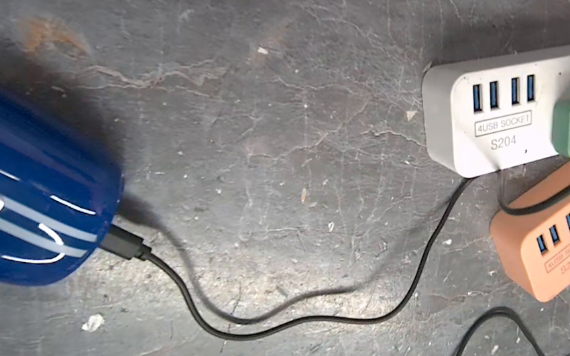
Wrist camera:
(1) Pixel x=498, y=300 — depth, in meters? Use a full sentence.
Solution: The estimated depth of pixel x=498, y=300 from the camera is 0.264 m.
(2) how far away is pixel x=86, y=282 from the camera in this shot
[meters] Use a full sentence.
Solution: The camera is separated from pixel x=86, y=282 by 0.224 m.
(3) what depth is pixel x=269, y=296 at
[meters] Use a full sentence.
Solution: Relative to the camera, pixel x=269, y=296 sits at a depth of 0.238 m.
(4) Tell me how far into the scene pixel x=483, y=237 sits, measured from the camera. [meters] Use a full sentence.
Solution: Along the camera's viewing axis, pixel x=483, y=237 is 0.250 m out.
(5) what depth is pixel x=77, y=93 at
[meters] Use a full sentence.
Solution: From the lens, pixel x=77, y=93 is about 0.203 m away.
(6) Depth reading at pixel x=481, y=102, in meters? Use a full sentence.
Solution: The camera sees pixel x=481, y=102 at a depth of 0.194 m.
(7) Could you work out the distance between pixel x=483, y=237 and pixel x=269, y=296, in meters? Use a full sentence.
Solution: Pixel x=483, y=237 and pixel x=269, y=296 sit about 0.125 m from each other.
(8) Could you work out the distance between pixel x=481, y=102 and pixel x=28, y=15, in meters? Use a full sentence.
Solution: The direct distance between pixel x=481, y=102 and pixel x=28, y=15 works out to 0.178 m.
